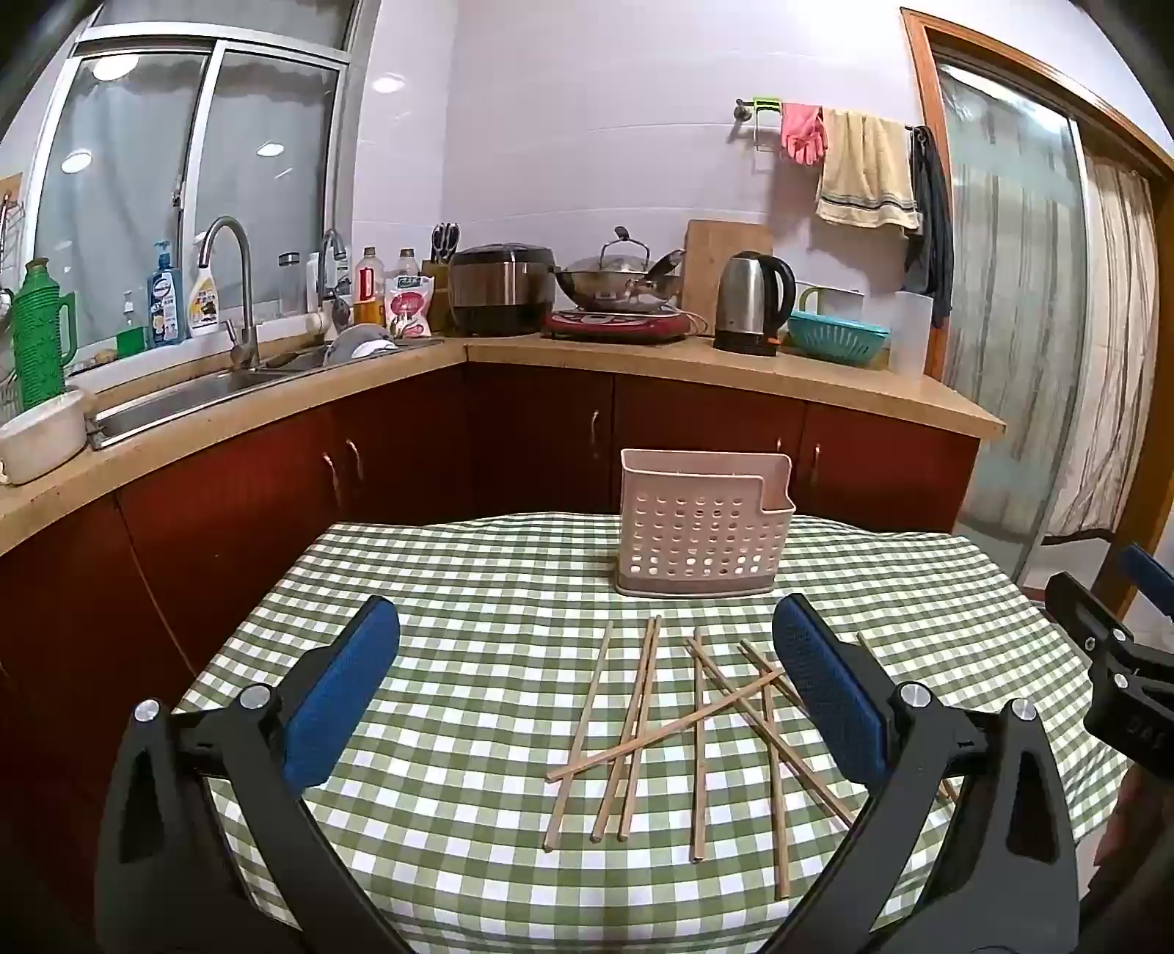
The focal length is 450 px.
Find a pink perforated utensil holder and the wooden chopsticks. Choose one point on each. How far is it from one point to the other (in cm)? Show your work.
Pink perforated utensil holder: at (701, 525), depth ≈ 43.4 cm
Wooden chopsticks: at (646, 726), depth ≈ 31.4 cm
Difference across the image ≈ 16.2 cm
Depth difference = 43.4 - 31.4 = 12.0 cm
Straight-line distance = sqrt(difference across the image^2 + depth difference^2) = sqrt(16.2^2 + 12.0^2) = 20.2 cm
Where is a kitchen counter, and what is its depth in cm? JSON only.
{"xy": [660, 359], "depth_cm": 79.8}
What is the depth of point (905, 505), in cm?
70.2
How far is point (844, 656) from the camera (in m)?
0.079
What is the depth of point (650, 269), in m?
0.853
